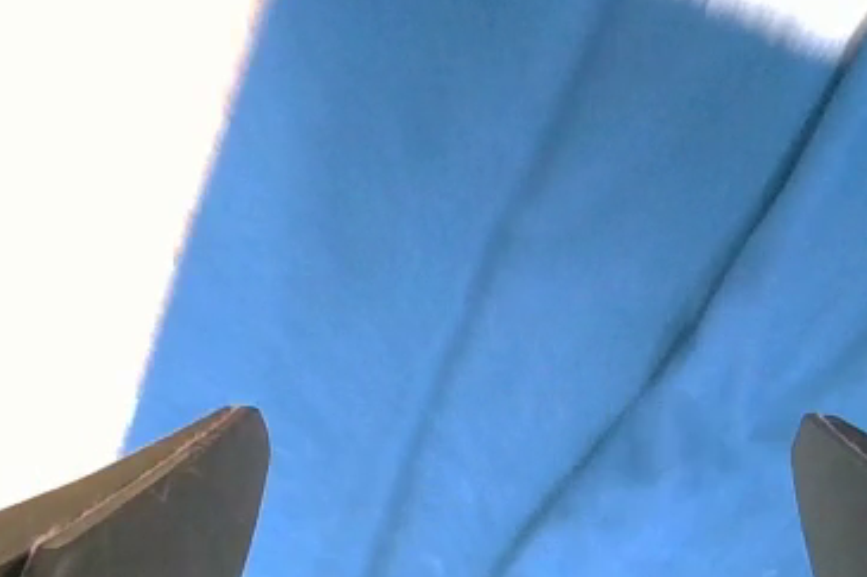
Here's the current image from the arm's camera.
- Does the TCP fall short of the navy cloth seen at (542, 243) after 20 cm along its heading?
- no
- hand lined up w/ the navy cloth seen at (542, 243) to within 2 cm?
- no
